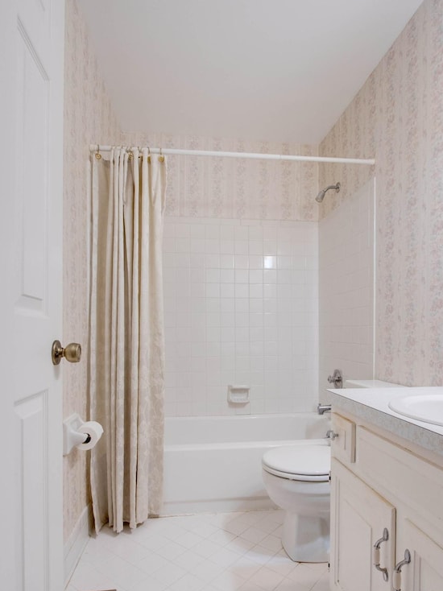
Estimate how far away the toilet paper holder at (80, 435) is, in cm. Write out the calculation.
Opposite edges: (70, 416), (69, 454)
Real size ≈ 14.1 cm
Apparent size = √((70 - 69)² + (454 - 416)²) = 38 px
Focal length ≈ 370 px
Distance from the camera = focal length × real size / apparent size = 370 × 14.1 / 38 = 137.3 cm
